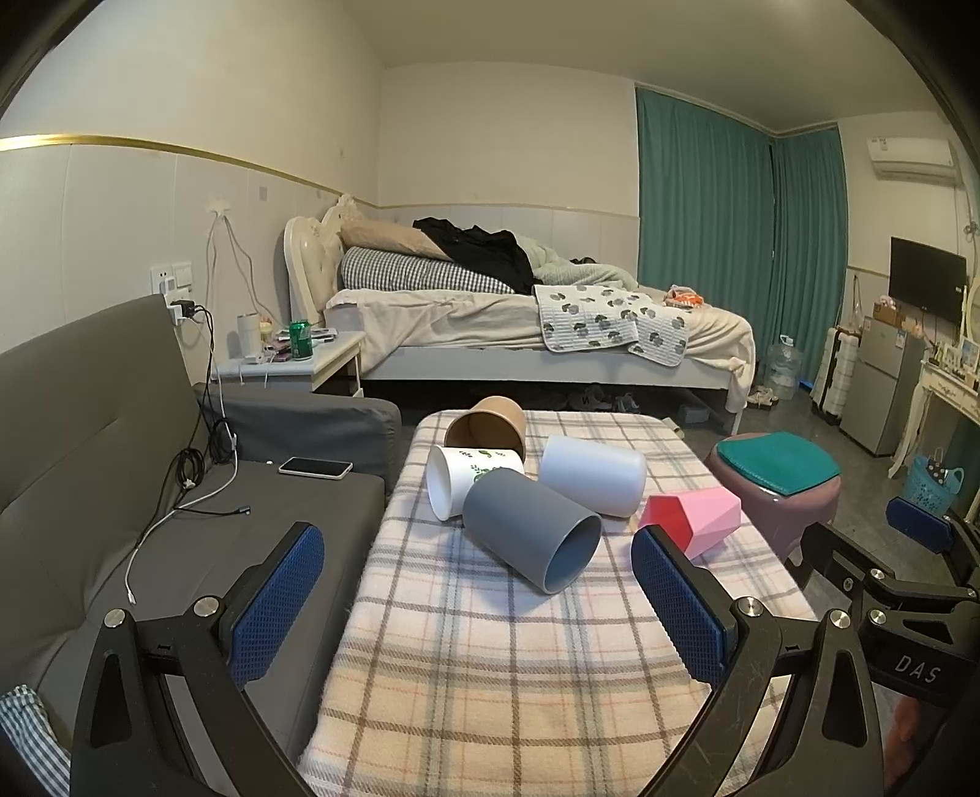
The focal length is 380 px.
| farther target (the brown paper cup @ column 495, row 422, the phone @ column 321, row 469) | the phone |
| the dark grey cup @ column 532, row 526 width estimate | 0.07 m |
